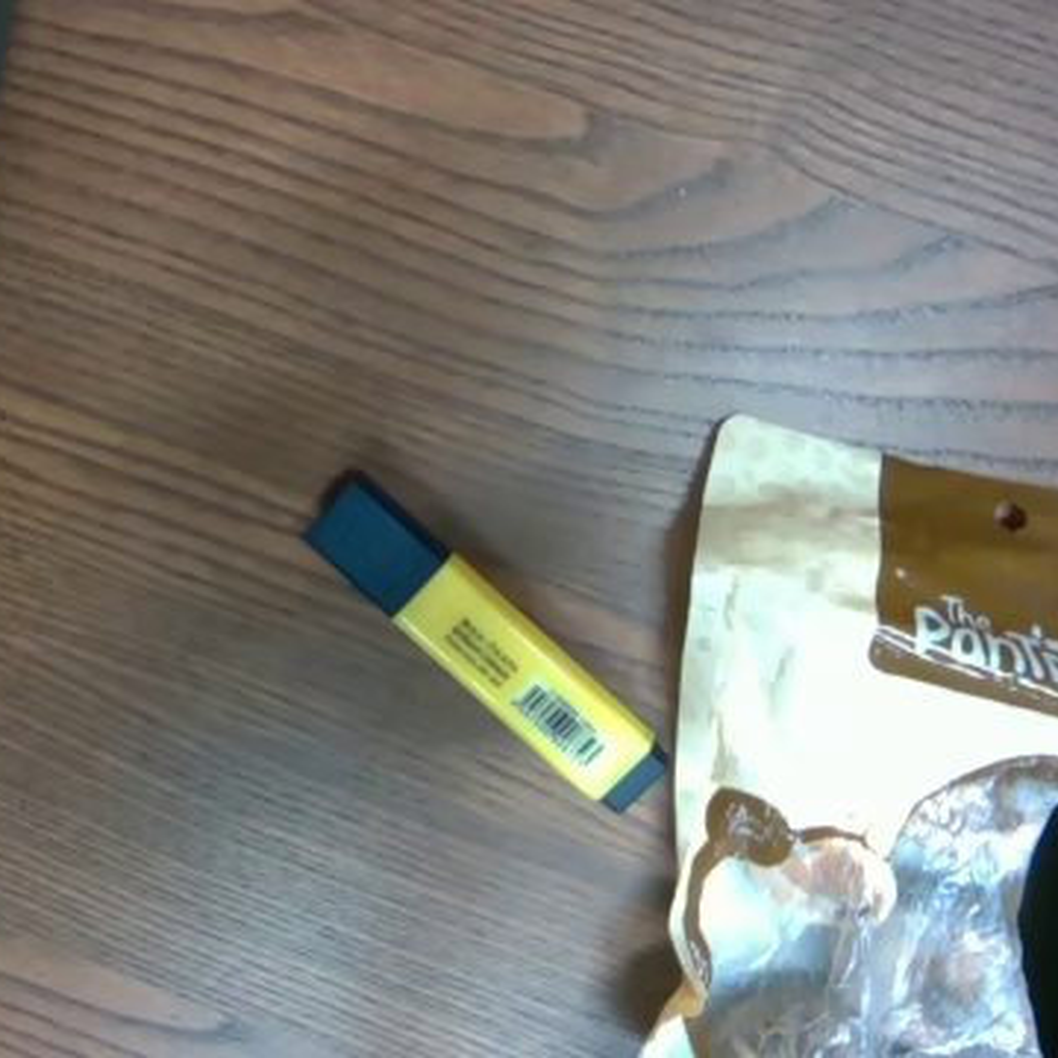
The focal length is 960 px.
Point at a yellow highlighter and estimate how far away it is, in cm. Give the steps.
Location: (489, 683)
Edge pixels: (325, 497), (647, 789)
Apparent span = √((647 - 325)² + (789 - 497)²) = 435 px
Physical span ≈ 11.6 cm
Depth = focal length · physical span / apparent span = 960 · 11.6 / 435 = 25.6 cm
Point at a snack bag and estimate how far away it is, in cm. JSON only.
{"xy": [988, 733], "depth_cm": 22.6}
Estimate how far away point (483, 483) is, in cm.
26.3
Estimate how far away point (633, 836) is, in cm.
27.4
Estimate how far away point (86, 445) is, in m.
0.271
